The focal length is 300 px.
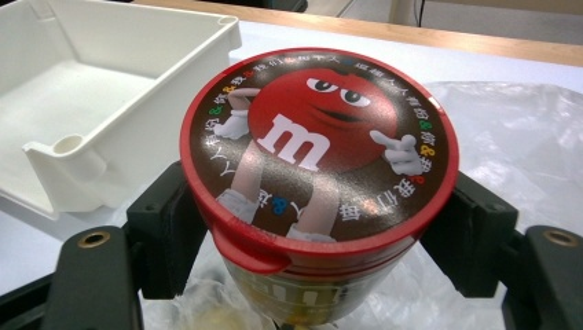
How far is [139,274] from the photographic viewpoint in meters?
0.068

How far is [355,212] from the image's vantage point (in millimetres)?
61

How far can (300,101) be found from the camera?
8.1cm

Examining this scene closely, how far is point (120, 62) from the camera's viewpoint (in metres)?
0.377

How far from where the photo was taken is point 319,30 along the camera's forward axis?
463 mm

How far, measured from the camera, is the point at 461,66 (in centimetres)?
33.1

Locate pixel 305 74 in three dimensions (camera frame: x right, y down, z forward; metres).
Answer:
(0.004, -0.026, 0.087)

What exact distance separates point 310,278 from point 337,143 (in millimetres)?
31

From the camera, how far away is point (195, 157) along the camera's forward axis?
69mm

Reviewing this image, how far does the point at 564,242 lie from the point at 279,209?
0.059m

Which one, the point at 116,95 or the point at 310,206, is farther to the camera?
the point at 116,95

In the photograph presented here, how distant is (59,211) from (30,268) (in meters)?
0.045

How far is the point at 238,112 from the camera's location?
7.8 cm

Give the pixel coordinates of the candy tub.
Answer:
(312, 274)

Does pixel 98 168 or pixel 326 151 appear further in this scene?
pixel 98 168

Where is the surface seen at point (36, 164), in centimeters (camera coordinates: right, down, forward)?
(-15.0, 0.0, 17.5)

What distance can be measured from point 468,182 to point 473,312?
0.126 m

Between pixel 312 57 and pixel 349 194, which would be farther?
pixel 312 57
